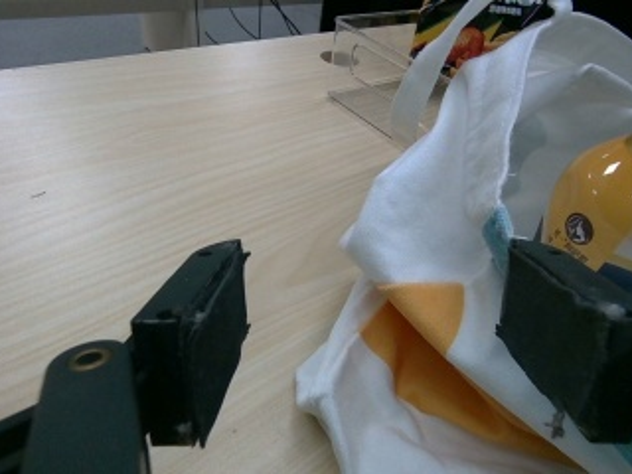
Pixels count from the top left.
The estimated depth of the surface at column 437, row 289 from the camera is 0.172 meters.
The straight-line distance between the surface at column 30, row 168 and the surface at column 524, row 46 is 0.318 meters.
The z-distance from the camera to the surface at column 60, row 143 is 0.336 meters.
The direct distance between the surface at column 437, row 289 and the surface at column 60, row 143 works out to 0.308 meters.
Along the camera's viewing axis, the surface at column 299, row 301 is 0.250 meters out.
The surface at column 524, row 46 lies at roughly 0.169 meters from the camera.
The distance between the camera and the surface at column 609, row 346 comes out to 0.063 meters.
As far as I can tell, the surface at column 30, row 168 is 0.310 meters from the camera.
